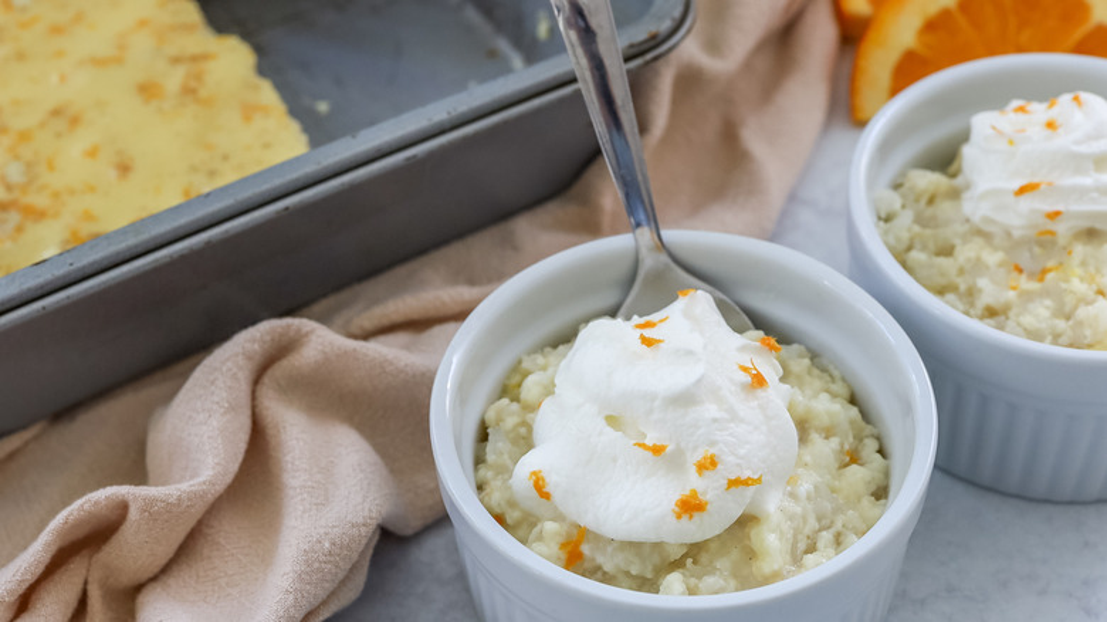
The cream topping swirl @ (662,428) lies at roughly 32.9 cm from the camera.
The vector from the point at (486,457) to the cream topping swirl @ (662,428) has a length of 3.9 cm.
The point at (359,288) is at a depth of 42.0 cm.
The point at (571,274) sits 37.0 cm from the camera.
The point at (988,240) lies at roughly 37.5 cm from the camera.
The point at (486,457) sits 35.1 cm from the camera.
